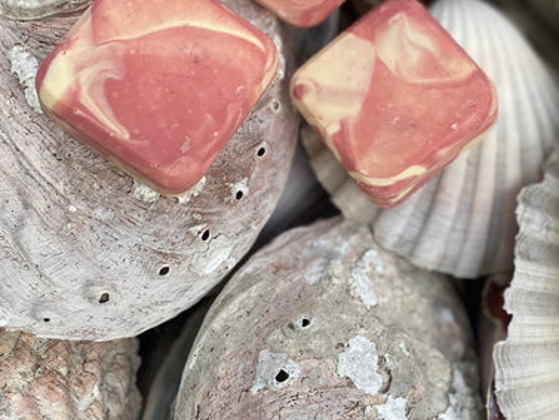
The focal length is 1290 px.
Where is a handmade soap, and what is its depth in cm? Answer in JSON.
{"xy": [157, 76], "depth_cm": 32.3}
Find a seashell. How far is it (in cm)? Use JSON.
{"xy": [553, 319], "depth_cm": 37.9}
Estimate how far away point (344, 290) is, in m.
0.374
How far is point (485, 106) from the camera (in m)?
0.352
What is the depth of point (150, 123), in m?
0.321
